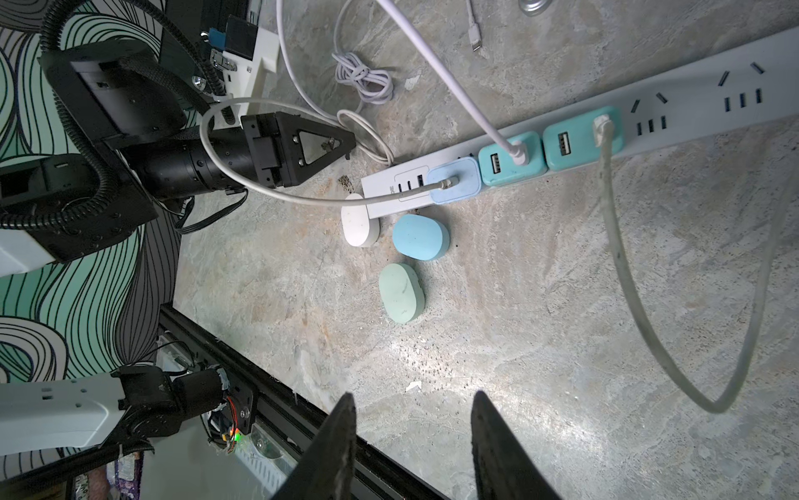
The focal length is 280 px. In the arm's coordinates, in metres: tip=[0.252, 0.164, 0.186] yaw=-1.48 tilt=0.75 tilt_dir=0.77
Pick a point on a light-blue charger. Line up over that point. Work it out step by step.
Light-blue charger: pixel (456, 179)
Going straight down, the gripper lands at: (511, 326)
Gap right in the picture ≈ -0.023 m
Gap up in the picture ≈ 0.110 m
Picture right, in the arm's axes = (cos(yaw), sin(yaw)) = (cos(-1.48), sin(-1.48)) = (0.091, -0.996)
Picture up, in the arm's axes = (-sin(yaw), cos(yaw)) = (0.996, 0.091)
Move = gap right × picture right + gap up × picture up = -0.023 × (0.091, -0.996) + 0.110 × (0.996, 0.091) = (0.107, 0.033) m
Goal = tip + move = (0.252, 0.164) + (0.107, 0.033) = (0.359, 0.197) m
Length of the move = √(0.107² + 0.033²) = 0.112 m
Lined up before the move (within 0.02 m)? 0.112 ≥ 0.02, so no
